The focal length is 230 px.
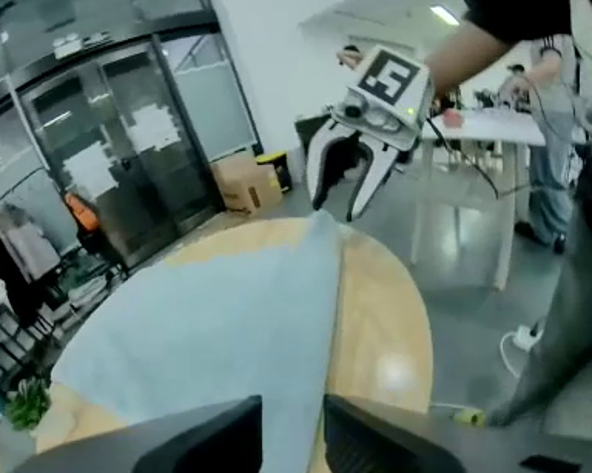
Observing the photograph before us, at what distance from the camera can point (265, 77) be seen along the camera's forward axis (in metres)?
3.045

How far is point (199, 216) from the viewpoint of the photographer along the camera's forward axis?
10.112 ft

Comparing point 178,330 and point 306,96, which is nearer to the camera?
point 178,330

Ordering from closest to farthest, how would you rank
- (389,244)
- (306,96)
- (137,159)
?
(389,244)
(137,159)
(306,96)

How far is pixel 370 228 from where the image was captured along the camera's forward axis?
1.818 meters

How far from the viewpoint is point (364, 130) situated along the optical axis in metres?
0.267

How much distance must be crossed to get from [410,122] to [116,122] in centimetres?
320.1

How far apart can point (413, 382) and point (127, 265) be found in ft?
10.644

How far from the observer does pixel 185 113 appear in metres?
2.725

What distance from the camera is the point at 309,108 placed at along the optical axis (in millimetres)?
3513

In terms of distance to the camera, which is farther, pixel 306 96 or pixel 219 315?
pixel 306 96

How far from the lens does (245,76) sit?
2942 mm

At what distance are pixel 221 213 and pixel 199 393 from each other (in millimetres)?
3225

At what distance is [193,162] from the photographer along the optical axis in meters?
2.920

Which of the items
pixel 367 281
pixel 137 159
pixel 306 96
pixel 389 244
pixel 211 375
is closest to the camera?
pixel 211 375

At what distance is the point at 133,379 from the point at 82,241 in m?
2.540

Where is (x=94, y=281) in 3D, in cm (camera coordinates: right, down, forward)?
(-223.6, 40.1, 206.5)

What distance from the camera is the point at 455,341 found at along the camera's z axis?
824 mm

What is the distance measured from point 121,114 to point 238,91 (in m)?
1.610

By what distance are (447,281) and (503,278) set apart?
0.954 ft

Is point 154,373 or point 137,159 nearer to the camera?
point 154,373

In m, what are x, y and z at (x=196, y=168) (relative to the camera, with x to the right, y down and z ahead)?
(-1.297, -0.931, 2.966)

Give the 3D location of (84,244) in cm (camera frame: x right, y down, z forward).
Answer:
(-212.4, -1.8, 186.9)
